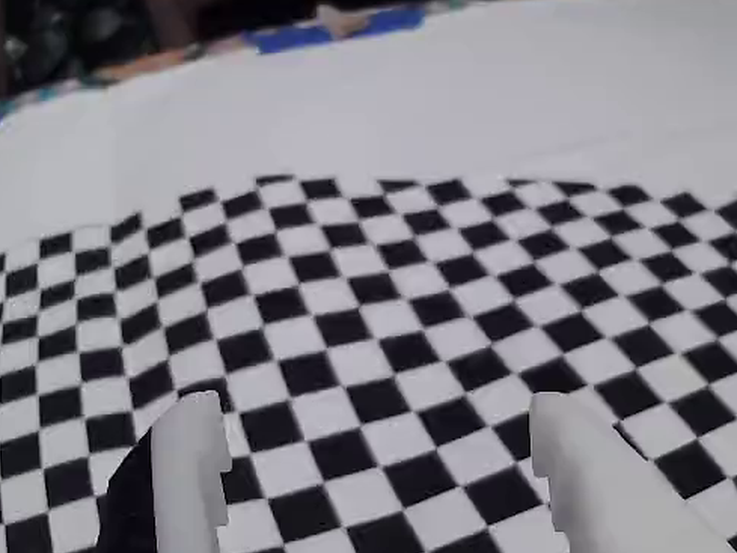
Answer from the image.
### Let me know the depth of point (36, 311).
I'd estimate 14.1 inches.

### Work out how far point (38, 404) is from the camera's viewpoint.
Approximately 11.9 inches.

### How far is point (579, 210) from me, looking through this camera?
That's 15.2 inches.

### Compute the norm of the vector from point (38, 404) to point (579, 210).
Around 10.4 inches.

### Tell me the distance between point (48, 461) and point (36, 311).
roughly 4.0 inches

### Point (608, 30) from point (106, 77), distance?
Approximately 15.2 inches.

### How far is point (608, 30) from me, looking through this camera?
It's about 23.1 inches away.

